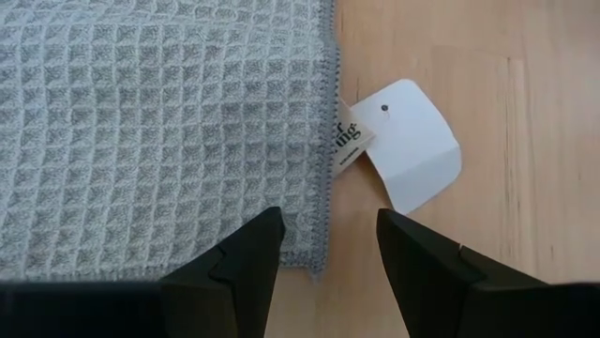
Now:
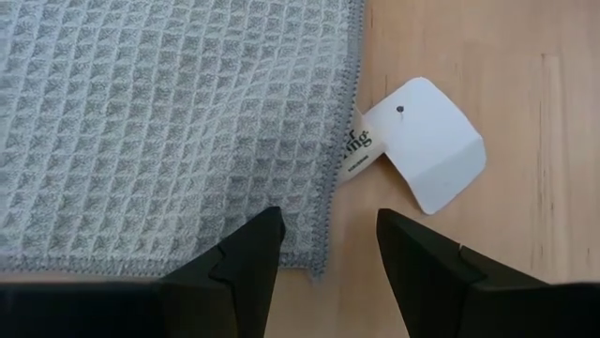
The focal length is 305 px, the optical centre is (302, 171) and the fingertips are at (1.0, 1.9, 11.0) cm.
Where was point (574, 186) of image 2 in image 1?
[538, 185]
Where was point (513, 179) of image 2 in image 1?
[482, 180]
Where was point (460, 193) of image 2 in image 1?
[433, 196]
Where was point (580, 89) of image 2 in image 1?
[543, 92]
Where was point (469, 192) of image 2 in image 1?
[444, 195]
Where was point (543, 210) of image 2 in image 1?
[510, 208]
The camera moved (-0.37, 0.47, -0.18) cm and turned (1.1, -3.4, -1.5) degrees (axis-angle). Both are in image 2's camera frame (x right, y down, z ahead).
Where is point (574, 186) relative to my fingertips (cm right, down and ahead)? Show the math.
Match in image 1: (538, 185)
Lens distortion: small, but the shift is too small to rely on once the turn is undone
Depth ≈ 12.5 cm
Right of the camera ≈ 11.3 cm
Down from the camera ≈ 0.6 cm
From the fingertips = (right, down, depth) - fingertips = (11.3, 0.6, 12.5) - (1.0, 1.9, 11.0) = (10.3, -1.3, 1.5) cm
Between the fingers? no
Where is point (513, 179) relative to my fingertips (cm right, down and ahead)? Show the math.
Match in image 1: (482, 180)
Lens distortion: small
Without the rotation = (482, 180) rotated by (-1.1, 3.4, 1.5) degrees = (507, 191)
Disparity in y = 191 - 179 = 12 px
Pixels from centre = 191 - 171 = 20 px
Depth = (focal length × move down - pixels from centre × move ahead) / disparity = (305 × 0.47 - 20 × (-0.18)) / 12 = (143.35 - (-3.6)) / 12 = 146.95 / 12 = 12.2 cm
Right of the camera = (x - centre x) × depth / focal length = (513 - 302) × 12.2 / 305 = 8.4 cm
Down from the camera = (y - centre y) × depth / focal length = (179 - 171) × 12.2 / 305 = 0.3 cm
From the fingertips = (right, down, depth) - fingertips = (8.4, 0.3, 12.2) - (1.0, 1.9, 11.0) = (7.4, -1.6, 1.2) cm
Between the fingers? no
